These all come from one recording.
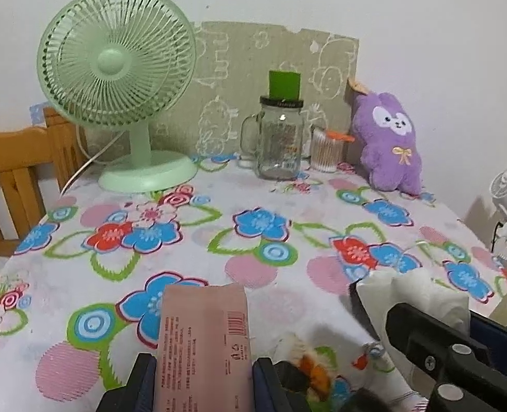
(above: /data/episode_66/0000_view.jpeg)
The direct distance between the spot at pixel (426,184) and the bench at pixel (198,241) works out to 26 inches.
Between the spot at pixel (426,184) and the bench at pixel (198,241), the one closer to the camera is the bench at pixel (198,241).
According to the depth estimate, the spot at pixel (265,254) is 14 inches from the camera.
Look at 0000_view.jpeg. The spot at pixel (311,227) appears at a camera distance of 16 inches.
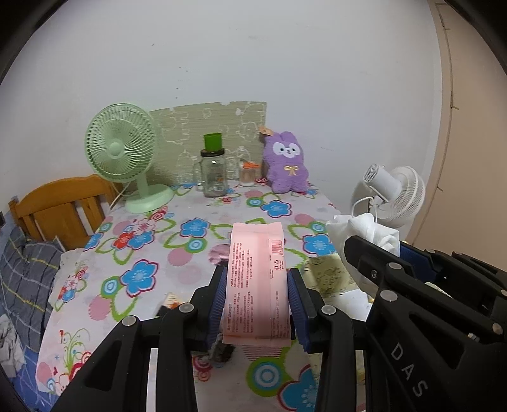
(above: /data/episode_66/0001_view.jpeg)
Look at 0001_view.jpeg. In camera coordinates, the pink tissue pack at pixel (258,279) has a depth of 5 inches.
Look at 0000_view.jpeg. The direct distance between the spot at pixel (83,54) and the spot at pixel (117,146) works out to 12 inches.
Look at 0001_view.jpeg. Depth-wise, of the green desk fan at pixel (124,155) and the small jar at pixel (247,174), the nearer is the green desk fan.
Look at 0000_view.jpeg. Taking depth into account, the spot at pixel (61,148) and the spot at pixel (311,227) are 20 inches apart.
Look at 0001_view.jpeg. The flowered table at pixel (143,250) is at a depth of 15 inches.
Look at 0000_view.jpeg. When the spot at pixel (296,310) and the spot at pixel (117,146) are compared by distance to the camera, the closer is the spot at pixel (296,310).
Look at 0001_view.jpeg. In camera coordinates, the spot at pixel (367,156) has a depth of 29 inches.
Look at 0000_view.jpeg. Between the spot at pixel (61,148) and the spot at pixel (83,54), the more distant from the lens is the spot at pixel (61,148).
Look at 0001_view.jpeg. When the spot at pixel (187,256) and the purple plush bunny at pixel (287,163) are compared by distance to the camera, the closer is the spot at pixel (187,256).
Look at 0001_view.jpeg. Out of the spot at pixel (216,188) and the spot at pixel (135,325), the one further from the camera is the spot at pixel (216,188).
